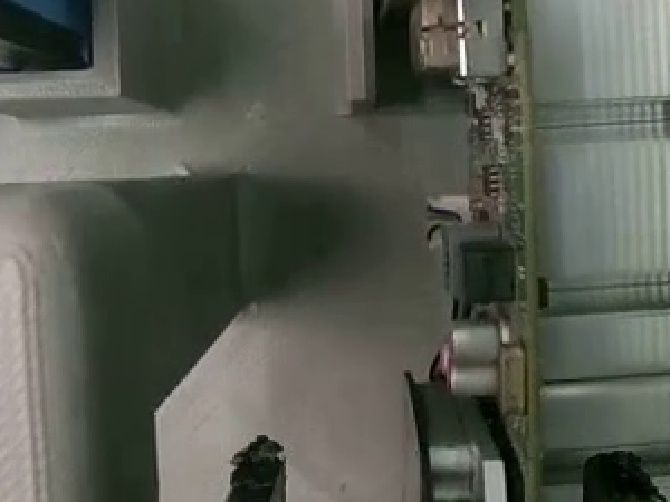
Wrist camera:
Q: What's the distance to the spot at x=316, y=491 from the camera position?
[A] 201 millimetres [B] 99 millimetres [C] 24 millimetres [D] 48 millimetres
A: A
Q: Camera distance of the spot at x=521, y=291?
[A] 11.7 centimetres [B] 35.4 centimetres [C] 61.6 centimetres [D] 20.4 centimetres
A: A
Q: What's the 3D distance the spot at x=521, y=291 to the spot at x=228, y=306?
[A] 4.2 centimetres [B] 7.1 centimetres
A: B
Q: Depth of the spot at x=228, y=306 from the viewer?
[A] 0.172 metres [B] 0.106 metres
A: A
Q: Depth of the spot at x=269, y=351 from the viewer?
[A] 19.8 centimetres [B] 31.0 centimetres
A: A
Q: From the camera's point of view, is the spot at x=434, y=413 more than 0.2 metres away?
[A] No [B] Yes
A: A
